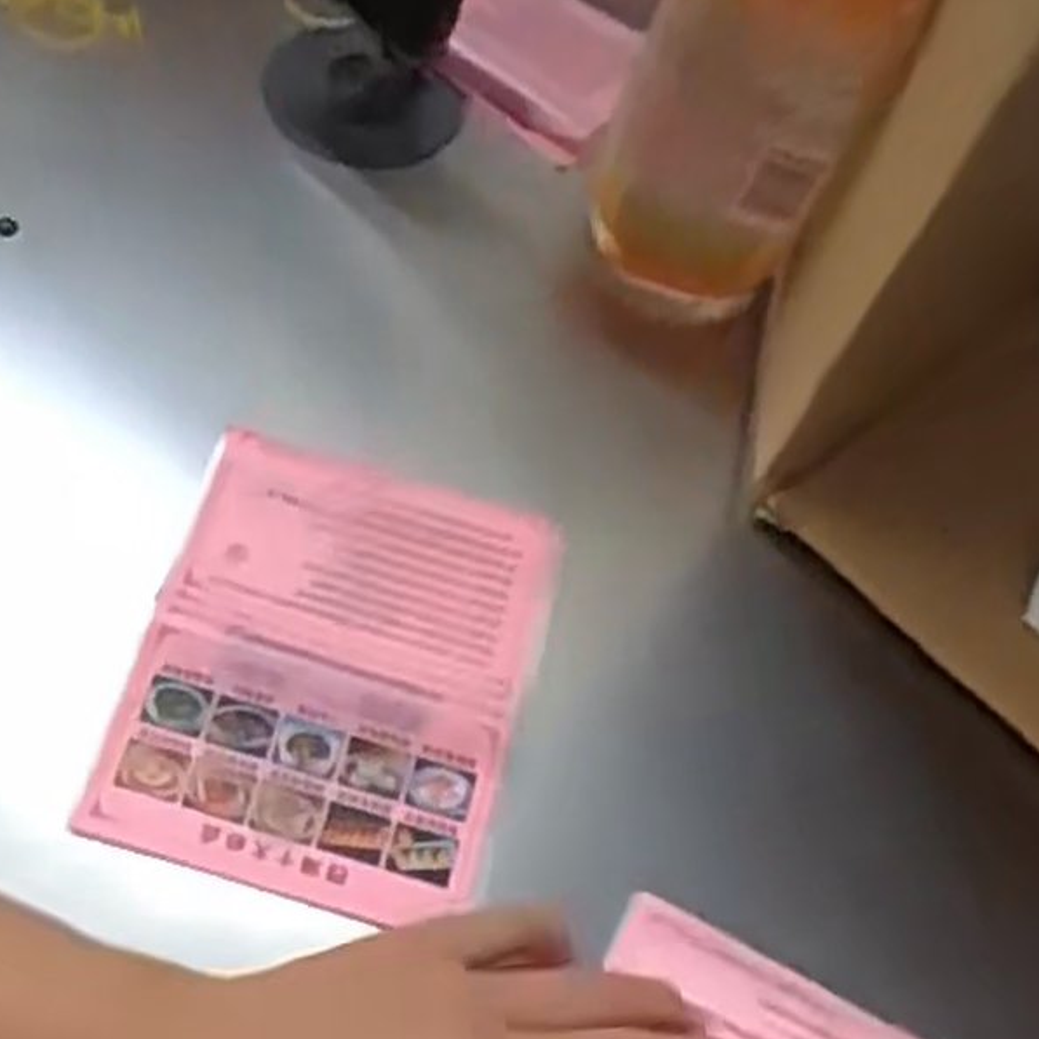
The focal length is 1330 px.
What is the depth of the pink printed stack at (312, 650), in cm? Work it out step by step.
Endpoints: (388, 474), (260, 890)
Real size ≈ 13.9 cm
Apparent size = √((388 − 260)² + (890 − 474)²) = 435 px
Distance = focal length × real size / apparent size = 1330 × 13.9 / 435 = 42.5 cm
